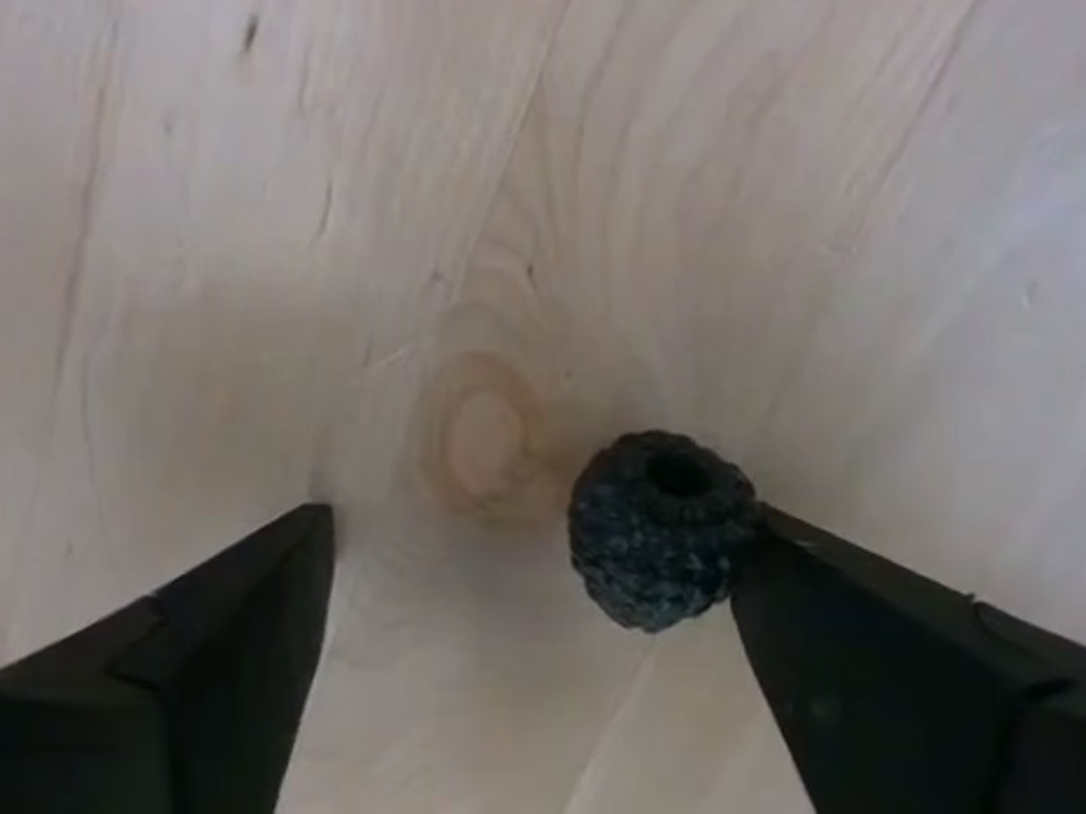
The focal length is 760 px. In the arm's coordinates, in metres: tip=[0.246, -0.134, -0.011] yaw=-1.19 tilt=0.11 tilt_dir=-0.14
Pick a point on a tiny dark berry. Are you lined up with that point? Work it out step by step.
Tiny dark berry: at (666, 529)
Going straight down, the gripper lands at: (509, 533)
Gap right in the picture: about 0.016 m
Gap up in the picture: about 0.009 m
Picture right, in the arm's axes = (cos(yaw), sin(yaw)) = (cos(-1.19), sin(-1.19)) = (0.372, -0.928)
Picture up, in the arm's axes = (-sin(yaw), cos(yaw)) = (0.928, 0.372)
Move = gap right * picture right + gap up * picture up = 0.016 * (0.372, -0.928) + 0.009 * (0.928, 0.372) = (0.014, -0.012) m
New position = tip + move = (0.246, -0.134) + (0.014, -0.012) = (0.260, -0.146) m
Length of the move = sqrt(0.014^2 + (-0.012)^2) = 0.018 m
Lined up (within 0.02 m)? 0.018 < 0.02, so yes
